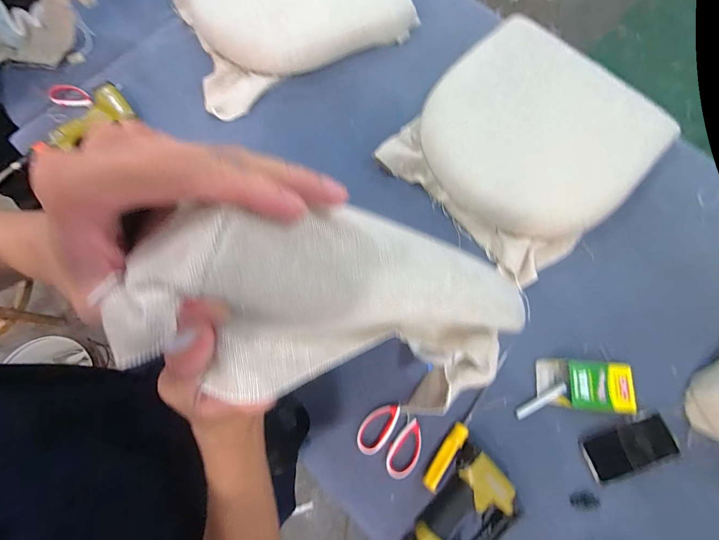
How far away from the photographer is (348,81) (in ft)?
2.58

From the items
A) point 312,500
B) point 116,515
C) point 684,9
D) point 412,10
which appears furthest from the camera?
point 684,9

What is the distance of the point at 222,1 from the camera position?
80.3cm

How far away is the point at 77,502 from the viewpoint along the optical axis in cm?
23.4

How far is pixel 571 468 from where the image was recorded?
0.61 metres

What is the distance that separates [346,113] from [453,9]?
35.9 centimetres

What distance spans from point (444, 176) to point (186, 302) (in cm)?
66.0

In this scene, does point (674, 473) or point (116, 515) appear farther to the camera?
point (674, 473)

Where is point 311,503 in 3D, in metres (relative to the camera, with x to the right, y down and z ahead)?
(-0.181, 0.860, 1.228)

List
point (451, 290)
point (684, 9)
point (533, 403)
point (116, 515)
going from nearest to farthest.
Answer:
point (451, 290) → point (116, 515) → point (533, 403) → point (684, 9)

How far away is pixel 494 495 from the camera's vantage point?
0.55 m

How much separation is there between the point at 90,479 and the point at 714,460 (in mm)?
906

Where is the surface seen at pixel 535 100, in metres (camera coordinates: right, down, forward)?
(0.348, -0.336, 0.674)

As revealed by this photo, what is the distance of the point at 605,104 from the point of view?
0.68m

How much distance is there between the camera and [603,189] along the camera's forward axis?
0.61 meters

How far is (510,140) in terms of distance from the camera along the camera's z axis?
0.66 meters

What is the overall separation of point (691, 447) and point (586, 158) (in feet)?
1.76

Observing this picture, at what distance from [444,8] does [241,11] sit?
19.31 inches

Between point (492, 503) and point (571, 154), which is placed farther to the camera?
point (571, 154)

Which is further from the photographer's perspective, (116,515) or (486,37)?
(486,37)

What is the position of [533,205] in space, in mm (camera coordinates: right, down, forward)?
(326, -122, 640)

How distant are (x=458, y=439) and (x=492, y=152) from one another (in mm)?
534

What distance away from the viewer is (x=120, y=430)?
1.009ft
